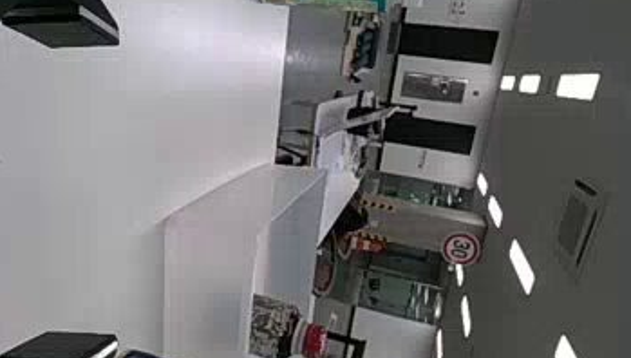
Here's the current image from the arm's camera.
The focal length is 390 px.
the spot at pixel (628, 51) or the spot at pixel (4, 161) nearer to camera
The spot at pixel (4, 161)
the spot at pixel (503, 132) or the spot at pixel (414, 24) nearer to camera
The spot at pixel (503, 132)
the spot at pixel (552, 56) or the spot at pixel (617, 197) nearer to camera
The spot at pixel (617, 197)
Please tell me the depth of the spot at pixel (2, 118) as seen from the camera.
Approximately 0.19 meters
Could you work out the distance between the spot at pixel (2, 118) and the spot at pixel (414, 24)?
Approximately 11.40 meters
how far away is the spot at pixel (628, 51) from the spot at pixel (4, 161)
Approximately 4.89 meters
how far the spot at pixel (617, 197) from the spot at pixel (552, 56)
Approximately 3.67 meters
